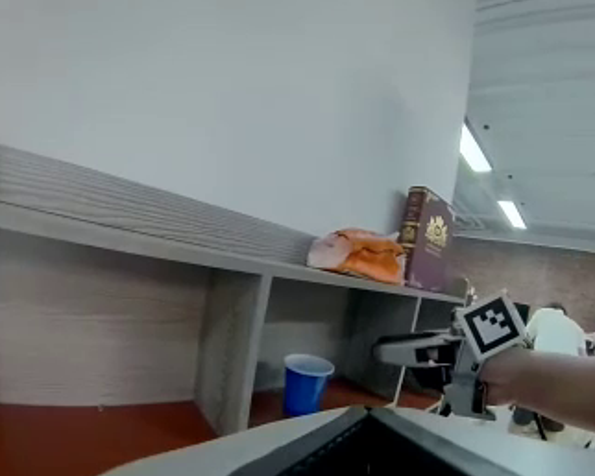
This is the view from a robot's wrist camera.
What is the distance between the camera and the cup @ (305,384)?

35.2 centimeters

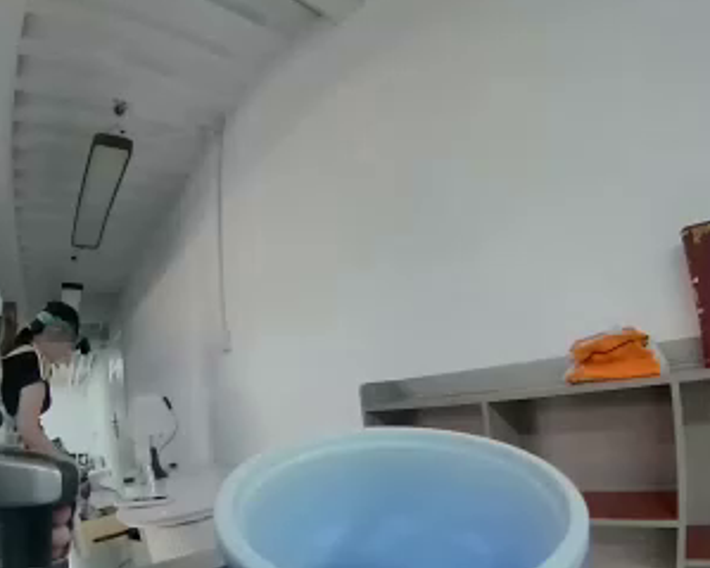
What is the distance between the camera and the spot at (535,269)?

67.6 centimeters

